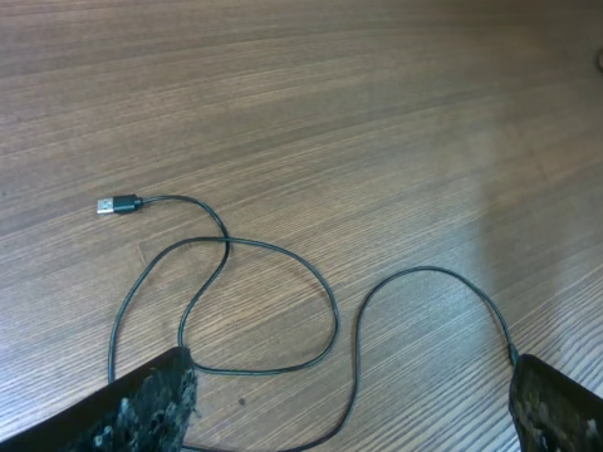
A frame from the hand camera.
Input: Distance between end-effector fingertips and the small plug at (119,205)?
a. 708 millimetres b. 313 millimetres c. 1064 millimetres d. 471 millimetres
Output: b
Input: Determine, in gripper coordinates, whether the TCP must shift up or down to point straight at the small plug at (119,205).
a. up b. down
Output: b
